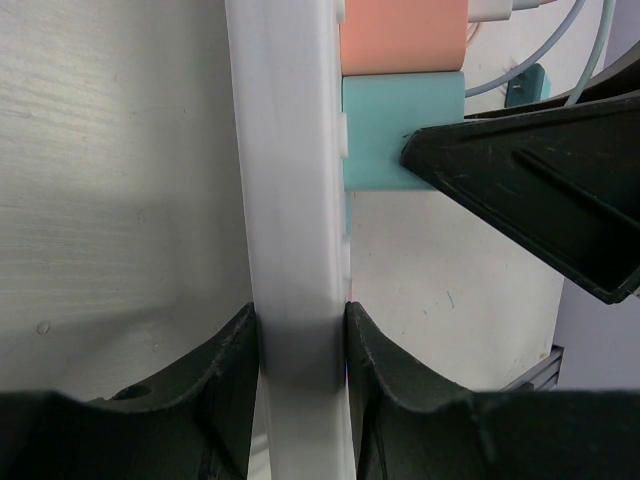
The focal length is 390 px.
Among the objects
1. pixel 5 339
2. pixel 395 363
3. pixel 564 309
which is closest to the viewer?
pixel 395 363

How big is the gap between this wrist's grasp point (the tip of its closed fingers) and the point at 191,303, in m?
0.05

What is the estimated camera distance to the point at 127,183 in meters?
0.14

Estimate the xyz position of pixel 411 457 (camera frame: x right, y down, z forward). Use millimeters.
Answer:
(12, 30, 54)

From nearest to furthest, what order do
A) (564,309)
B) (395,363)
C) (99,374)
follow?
(395,363), (99,374), (564,309)

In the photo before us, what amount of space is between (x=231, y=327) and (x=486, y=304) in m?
0.36

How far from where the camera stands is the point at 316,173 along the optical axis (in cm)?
11.5

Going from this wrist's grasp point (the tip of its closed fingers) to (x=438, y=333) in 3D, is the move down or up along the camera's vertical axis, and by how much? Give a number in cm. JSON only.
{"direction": "down", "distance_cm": 5.4}

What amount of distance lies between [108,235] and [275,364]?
7.3cm

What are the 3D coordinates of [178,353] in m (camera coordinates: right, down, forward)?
(-0.061, 0.046, 0.161)

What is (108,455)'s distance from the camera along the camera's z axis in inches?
1.72

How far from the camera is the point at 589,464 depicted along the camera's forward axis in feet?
0.10

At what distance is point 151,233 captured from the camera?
0.476 feet

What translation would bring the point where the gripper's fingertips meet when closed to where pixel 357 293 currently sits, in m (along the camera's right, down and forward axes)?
(0.028, 0.007, 0.098)

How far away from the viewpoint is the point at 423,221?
29.2cm

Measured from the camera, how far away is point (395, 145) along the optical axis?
13.8 centimetres

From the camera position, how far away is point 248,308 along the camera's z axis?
13.3 cm

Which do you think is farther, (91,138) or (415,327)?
(415,327)

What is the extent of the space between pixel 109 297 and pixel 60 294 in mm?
15

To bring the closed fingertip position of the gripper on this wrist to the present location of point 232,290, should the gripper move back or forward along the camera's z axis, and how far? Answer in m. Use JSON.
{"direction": "forward", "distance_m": 0.028}

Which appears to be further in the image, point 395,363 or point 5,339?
point 5,339

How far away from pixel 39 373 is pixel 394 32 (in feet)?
0.53

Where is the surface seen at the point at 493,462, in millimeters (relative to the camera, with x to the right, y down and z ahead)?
(15, 20, 35)

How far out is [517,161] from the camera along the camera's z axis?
12.8 centimetres

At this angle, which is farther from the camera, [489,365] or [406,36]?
[489,365]

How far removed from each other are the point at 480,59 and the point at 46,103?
1.008 ft

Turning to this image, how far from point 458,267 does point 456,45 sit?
24.8cm
